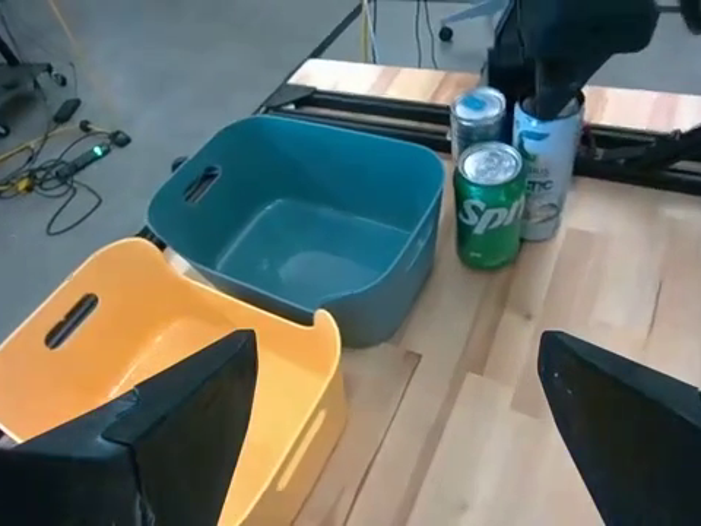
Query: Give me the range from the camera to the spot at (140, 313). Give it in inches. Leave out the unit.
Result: 19.3
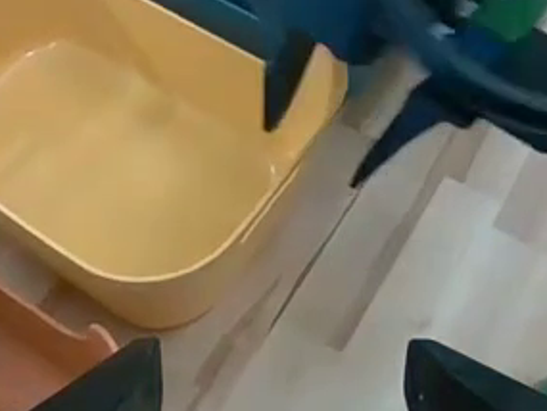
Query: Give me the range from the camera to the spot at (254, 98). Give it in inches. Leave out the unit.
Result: 16.2
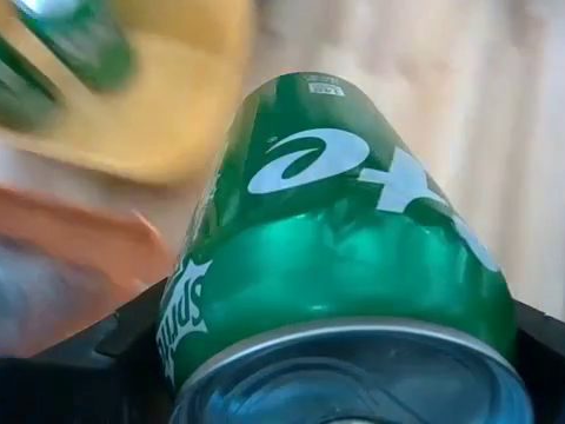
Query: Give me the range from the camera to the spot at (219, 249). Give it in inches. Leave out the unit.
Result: 2.6
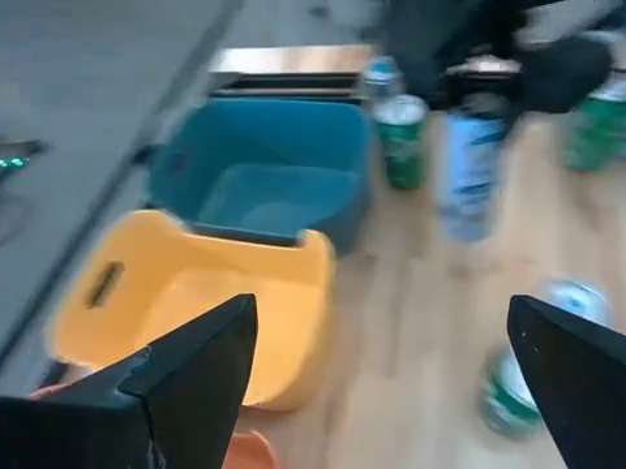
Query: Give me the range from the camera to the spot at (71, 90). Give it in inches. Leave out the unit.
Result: 103.0
